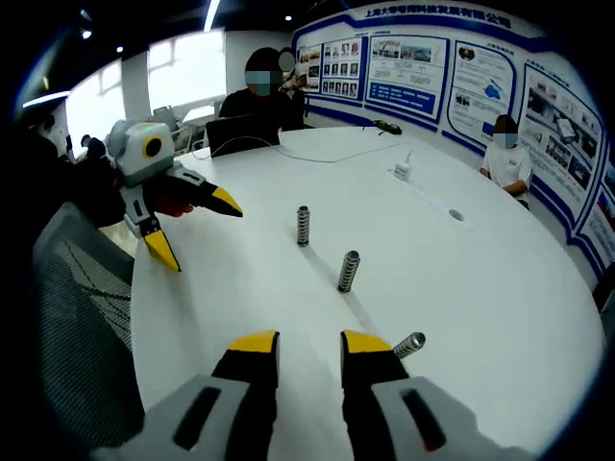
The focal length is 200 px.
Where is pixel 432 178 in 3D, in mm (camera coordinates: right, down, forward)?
(353, -173, 494)

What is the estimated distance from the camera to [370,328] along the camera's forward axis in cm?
19.1

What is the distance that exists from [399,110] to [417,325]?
258.0cm

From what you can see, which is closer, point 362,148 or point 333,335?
point 333,335

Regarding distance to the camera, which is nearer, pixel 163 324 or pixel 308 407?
pixel 308 407

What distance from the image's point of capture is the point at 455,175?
1.795 ft

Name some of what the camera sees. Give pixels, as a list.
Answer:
- mesh chair [83,317]

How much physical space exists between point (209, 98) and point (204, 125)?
2243 millimetres

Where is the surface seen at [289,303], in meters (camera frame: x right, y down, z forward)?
(-0.023, 0.072, 0.211)

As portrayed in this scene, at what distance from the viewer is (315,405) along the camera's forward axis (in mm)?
132

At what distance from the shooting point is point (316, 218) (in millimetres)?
323

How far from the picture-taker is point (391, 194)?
39.5 centimetres

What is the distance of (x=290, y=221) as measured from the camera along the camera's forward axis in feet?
1.036

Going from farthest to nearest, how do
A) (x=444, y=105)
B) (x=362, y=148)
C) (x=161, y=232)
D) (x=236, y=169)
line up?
(x=444, y=105) → (x=362, y=148) → (x=236, y=169) → (x=161, y=232)

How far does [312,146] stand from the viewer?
598 mm

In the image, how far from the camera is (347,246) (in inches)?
10.97

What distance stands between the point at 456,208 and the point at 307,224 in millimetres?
369

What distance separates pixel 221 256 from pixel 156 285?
106mm
